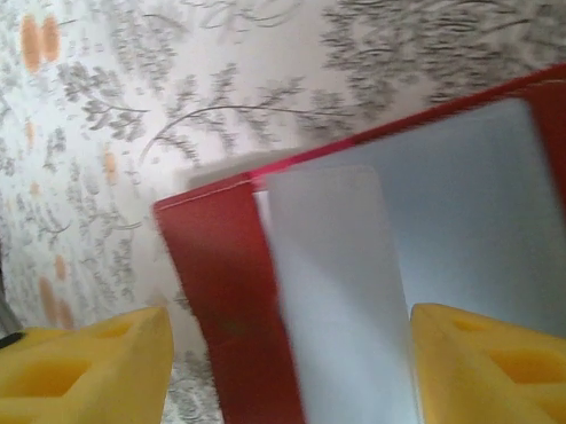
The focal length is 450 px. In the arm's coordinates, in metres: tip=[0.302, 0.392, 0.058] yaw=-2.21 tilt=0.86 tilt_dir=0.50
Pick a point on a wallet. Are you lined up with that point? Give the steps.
Wallet: at (492, 204)
Spot straight below the gripper: (357, 293)
Offset right in the image ~ 0.027 m
Offset up in the image ~ 0.024 m
Image right, in the arm's axes = (cos(yaw), sin(yaw)) = (cos(-2.21), sin(-2.21)) = (-0.597, -0.803)
Image up, in the arm's axes = (-sin(yaw), cos(yaw)) = (0.803, -0.597)
Move = offset right * image right + offset up * image up = 0.027 * (-0.597, -0.803) + 0.024 * (0.803, -0.597) = (0.003, -0.036) m
Target = tip + move = (0.302, 0.392) + (0.003, -0.036) = (0.305, 0.356) m
Distance to move = sqrt(0.003**2 + (-0.036)**2) = 0.036 m
Lined up (within 0.02 m)? 0.036 >= 0.02, so no
